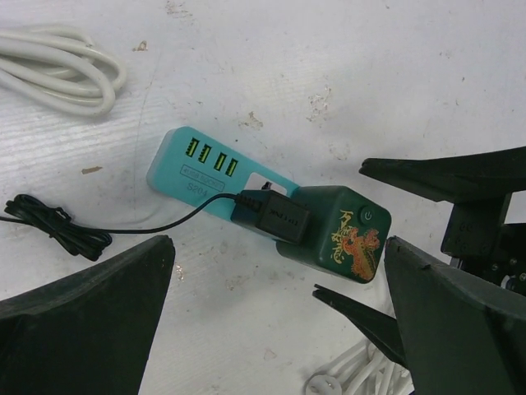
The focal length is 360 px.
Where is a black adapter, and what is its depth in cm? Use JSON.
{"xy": [266, 213], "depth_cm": 22.0}
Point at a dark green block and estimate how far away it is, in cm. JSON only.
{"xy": [341, 247], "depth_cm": 23.5}
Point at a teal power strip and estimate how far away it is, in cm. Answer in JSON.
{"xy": [198, 169], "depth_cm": 24.6}
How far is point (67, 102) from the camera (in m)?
0.21
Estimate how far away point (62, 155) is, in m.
0.23
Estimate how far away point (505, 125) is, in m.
0.46
